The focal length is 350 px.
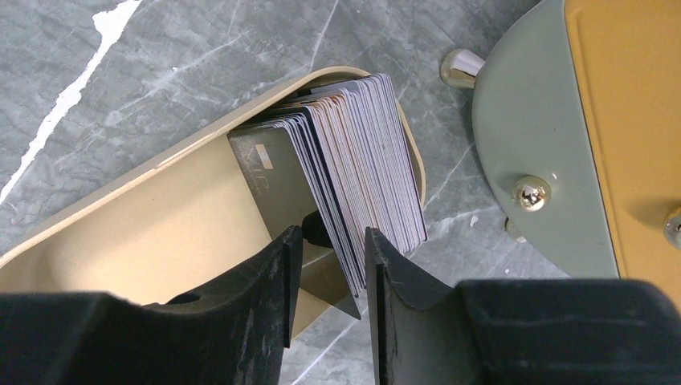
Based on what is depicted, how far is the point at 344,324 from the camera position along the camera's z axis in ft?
0.772

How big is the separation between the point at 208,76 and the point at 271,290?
122mm

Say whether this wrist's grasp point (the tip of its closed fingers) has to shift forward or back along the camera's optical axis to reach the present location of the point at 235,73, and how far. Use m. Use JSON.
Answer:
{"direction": "forward", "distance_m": 0.023}

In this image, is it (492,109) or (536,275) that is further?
(536,275)

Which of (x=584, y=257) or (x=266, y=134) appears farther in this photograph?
(x=584, y=257)

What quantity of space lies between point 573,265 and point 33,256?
1.024ft

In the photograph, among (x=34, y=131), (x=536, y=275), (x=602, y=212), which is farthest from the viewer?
(x=536, y=275)

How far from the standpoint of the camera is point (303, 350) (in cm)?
22.2

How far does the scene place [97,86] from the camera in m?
0.145

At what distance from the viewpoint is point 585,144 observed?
0.176 meters

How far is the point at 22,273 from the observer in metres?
0.138

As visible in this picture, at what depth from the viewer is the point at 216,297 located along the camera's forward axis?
74 millimetres

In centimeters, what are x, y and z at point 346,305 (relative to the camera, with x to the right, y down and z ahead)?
(0.0, 5.5, 16.7)

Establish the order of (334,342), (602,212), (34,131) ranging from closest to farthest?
(34,131)
(602,212)
(334,342)

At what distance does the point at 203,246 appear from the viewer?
0.579 feet

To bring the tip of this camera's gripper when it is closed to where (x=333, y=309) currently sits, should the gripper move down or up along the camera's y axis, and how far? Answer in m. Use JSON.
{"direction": "down", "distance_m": 0.060}

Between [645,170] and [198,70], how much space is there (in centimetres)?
21.4

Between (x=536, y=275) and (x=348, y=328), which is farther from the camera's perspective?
(x=536, y=275)

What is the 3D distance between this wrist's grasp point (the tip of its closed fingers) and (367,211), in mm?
19

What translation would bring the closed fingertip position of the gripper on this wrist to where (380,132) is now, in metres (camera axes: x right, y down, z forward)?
(0.020, -0.044, 0.003)

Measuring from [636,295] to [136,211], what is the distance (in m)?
0.177

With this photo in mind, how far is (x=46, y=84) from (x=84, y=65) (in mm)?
16

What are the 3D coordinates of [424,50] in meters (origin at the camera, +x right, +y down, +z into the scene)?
(0.051, -0.093, 0.230)

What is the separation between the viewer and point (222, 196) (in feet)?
0.581

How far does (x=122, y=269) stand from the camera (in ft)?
0.524

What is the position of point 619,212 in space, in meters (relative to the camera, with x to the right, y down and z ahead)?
(0.148, 0.012, 0.188)

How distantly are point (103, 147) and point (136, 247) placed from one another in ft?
0.155
